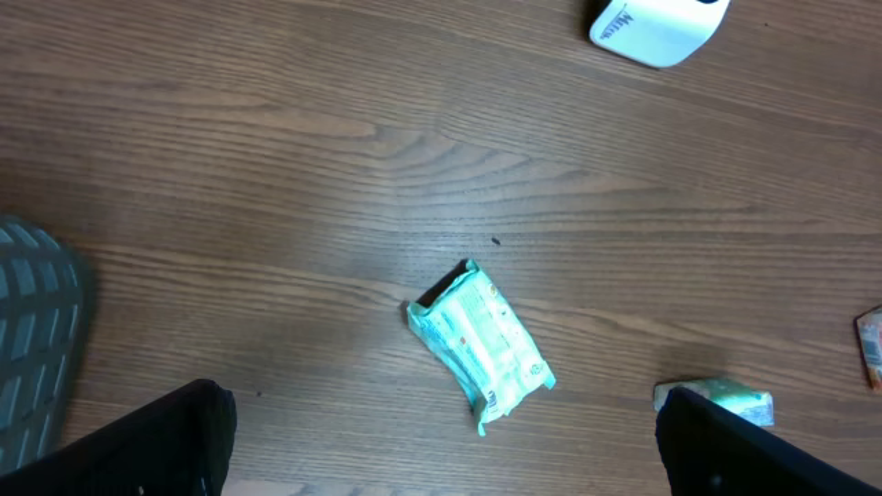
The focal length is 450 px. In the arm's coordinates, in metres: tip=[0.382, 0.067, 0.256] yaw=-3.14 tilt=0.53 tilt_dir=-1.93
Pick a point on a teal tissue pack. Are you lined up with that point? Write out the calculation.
Teal tissue pack: at (463, 321)
Spot straight below the gripper: (374, 303)
Gap right in the picture ≈ 0.065 m
Gap up in the picture ≈ -0.011 m
Picture right, in the arm's axes = (cos(yaw), sin(yaw)) = (cos(-3.14), sin(-3.14)) = (-1.000, -0.002)
Picture up, in the arm's axes = (-sin(yaw), cos(yaw)) = (0.002, -1.000)
Move = gap right × picture right + gap up × picture up = 0.065 × (-1.000, -0.002) + (-0.011) × (0.002, -1.000) = (-0.065, 0.011) m
New position = tip + move = (0.382, 0.067) + (-0.065, 0.011) = (0.317, 0.078) m
Distance to move = √((-0.065)² + 0.011²) = 0.066 m
Lined up (within 0.02 m)? 0.066 ≥ 0.02, so no
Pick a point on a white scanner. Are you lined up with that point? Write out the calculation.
White scanner: at (653, 32)
Spot straight below the gripper: (374, 303)
Gap right in the picture ≈ 0.216 m
Gap up in the picture ≈ 0.221 m
Picture right, in the arm's axes = (cos(yaw), sin(yaw)) = (cos(-3.14), sin(-3.14)) = (-1.000, -0.002)
Picture up, in the arm's axes = (-sin(yaw), cos(yaw)) = (0.002, -1.000)
Move = gap right × picture right + gap up × picture up = 0.216 × (-1.000, -0.002) + 0.221 × (0.002, -1.000) = (-0.216, -0.221) m
New position = tip + move = (0.382, 0.067) + (-0.216, -0.221) = (0.166, -0.154) m
Distance to move = √((-0.216)² + (-0.221)²) = 0.309 m
Lined up (within 0.02 m)? 0.309 ≥ 0.02, so no
